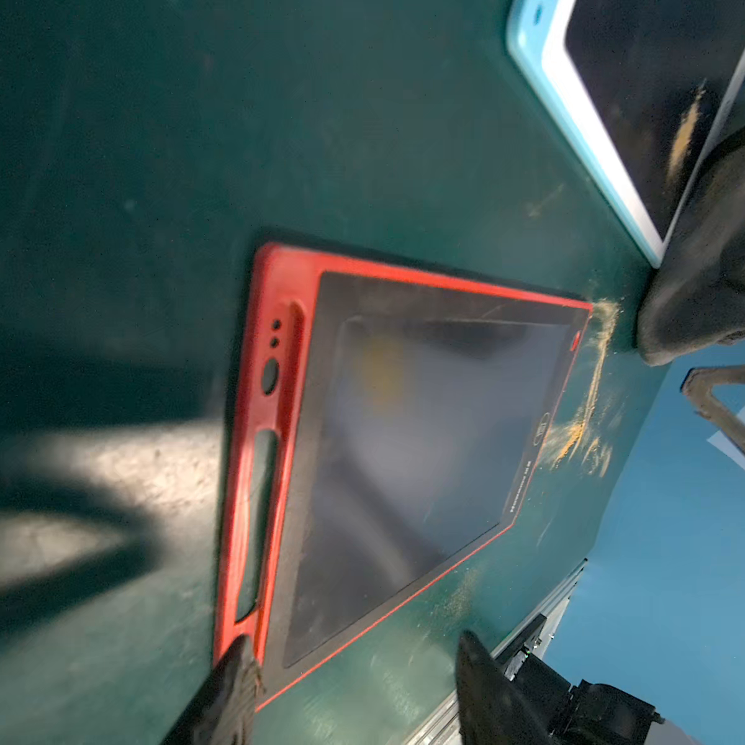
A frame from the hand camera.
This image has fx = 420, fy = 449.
hey, is the gripper to the right of the tablet at (402, 370) right now? Answer in JSON.
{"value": false}
If you use the grey cloth at (704, 306) as a reference, is the tablet at (402, 370) on the left or the right in the photo? Answer in JSON.
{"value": "left"}
With respect to the camera, is the tablet at (402, 370) moved farther or closer when it's brought to the grey cloth at (704, 306)? Answer in JSON.
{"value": "farther"}
